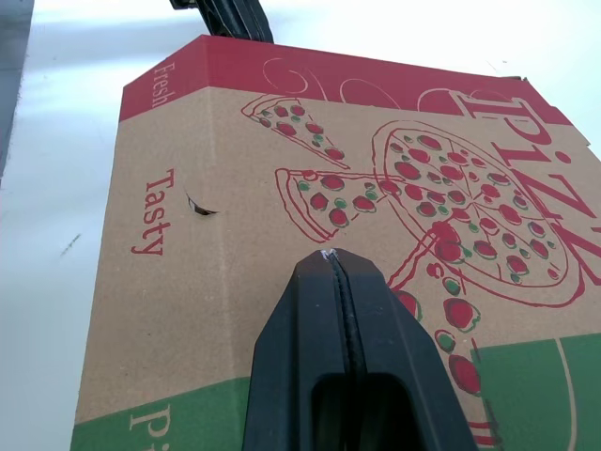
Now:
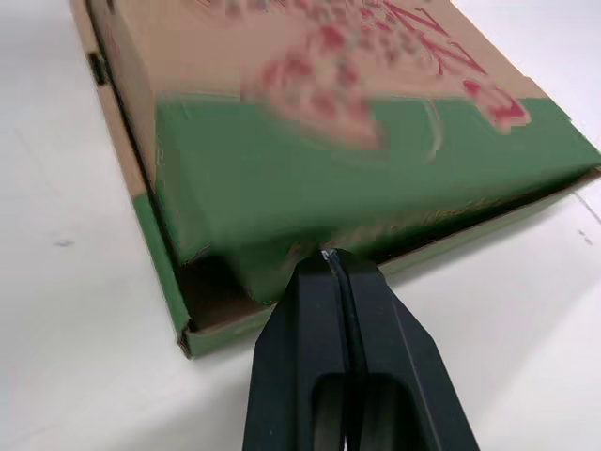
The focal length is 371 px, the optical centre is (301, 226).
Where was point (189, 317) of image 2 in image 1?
out of view
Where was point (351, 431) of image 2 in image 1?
on the gripper
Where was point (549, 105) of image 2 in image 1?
out of view
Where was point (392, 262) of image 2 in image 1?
out of view
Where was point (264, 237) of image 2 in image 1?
out of view
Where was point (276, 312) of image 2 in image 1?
on the gripper
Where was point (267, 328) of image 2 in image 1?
on the gripper
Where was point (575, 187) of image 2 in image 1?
out of view
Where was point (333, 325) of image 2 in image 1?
on the gripper
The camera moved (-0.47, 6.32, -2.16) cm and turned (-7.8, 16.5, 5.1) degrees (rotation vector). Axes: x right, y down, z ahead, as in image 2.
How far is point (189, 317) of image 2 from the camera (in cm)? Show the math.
Match in image 1: out of view, so can't triangulate
Estimated depth ≈ 9.8 cm
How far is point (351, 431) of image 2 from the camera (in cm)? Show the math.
Match in image 1: it moves with the camera, so can't triangulate
Estimated depth ≈ 6.3 cm
